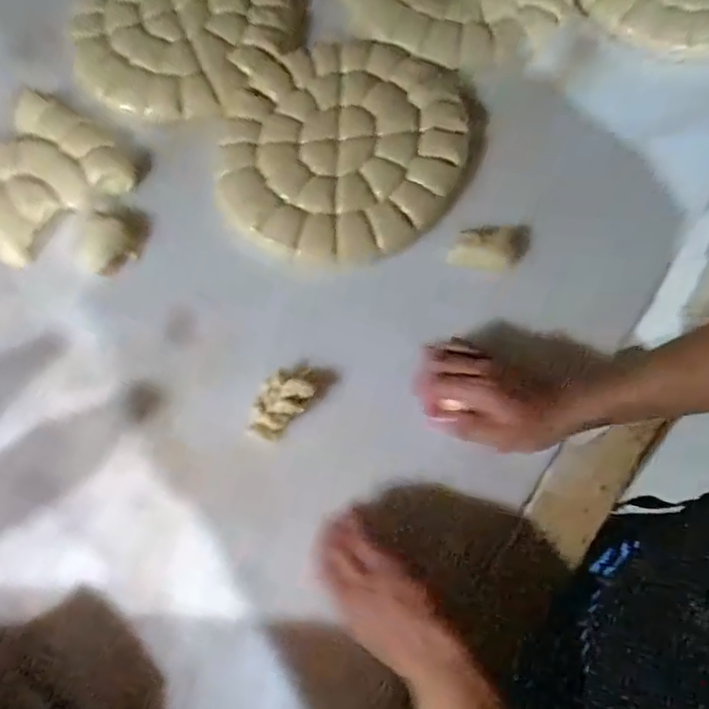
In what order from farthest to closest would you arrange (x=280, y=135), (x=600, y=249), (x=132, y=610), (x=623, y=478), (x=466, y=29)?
(x=600, y=249)
(x=466, y=29)
(x=280, y=135)
(x=623, y=478)
(x=132, y=610)

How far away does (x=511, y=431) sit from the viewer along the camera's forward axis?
0.513 metres

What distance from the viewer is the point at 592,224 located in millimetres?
810

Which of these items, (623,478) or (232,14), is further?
(232,14)

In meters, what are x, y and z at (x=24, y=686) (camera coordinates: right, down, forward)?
(-0.259, 0.261, 0.405)

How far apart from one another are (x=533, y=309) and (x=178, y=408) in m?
0.559

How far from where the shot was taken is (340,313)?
842 mm

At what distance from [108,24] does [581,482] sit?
0.707 meters

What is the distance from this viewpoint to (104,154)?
59.4cm

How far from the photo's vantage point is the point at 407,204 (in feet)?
1.973

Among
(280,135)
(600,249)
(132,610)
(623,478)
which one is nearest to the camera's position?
(132,610)

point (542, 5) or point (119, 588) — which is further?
point (542, 5)

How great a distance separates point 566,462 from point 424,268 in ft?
1.130

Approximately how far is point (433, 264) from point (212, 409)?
37.7cm

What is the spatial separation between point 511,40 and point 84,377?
599mm

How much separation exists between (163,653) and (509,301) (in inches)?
26.49

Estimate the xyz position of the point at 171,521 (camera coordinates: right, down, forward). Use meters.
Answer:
(-0.162, 0.149, 0.483)

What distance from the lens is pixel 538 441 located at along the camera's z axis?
511 millimetres

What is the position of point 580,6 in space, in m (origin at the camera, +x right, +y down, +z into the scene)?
(0.254, -0.392, 0.724)

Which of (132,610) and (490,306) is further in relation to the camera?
(490,306)

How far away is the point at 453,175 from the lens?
64.3cm

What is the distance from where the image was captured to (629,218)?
80.4 cm

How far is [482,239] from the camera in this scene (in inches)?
23.59
